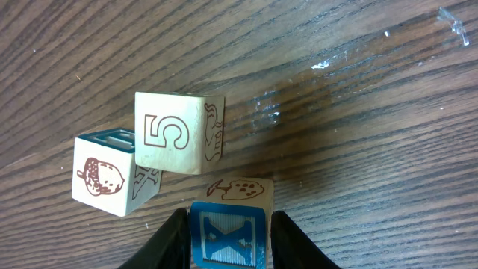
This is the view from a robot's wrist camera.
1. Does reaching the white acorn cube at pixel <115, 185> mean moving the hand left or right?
My answer: left.
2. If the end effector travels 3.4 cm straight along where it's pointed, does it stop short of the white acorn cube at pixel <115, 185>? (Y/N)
N
